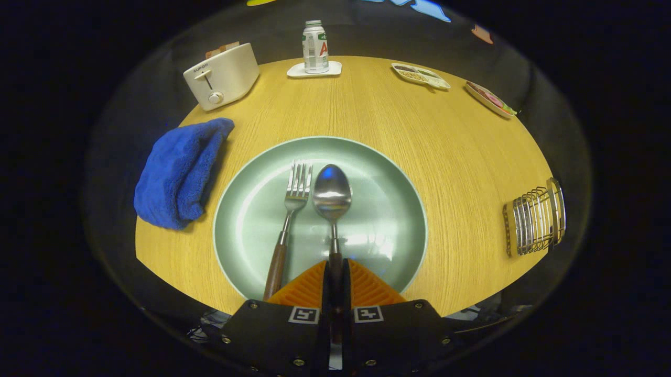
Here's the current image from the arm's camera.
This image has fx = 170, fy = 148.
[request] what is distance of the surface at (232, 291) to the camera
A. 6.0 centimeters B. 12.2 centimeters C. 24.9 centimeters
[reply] B
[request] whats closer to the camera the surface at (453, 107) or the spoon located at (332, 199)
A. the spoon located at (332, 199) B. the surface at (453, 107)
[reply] A
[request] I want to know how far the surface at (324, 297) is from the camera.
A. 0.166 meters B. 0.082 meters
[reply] B
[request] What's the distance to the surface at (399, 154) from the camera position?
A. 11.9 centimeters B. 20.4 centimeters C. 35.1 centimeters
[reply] B
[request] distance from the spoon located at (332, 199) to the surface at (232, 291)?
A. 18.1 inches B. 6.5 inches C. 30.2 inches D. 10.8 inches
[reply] B
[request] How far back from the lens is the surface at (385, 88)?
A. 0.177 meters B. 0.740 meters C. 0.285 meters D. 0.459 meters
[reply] C
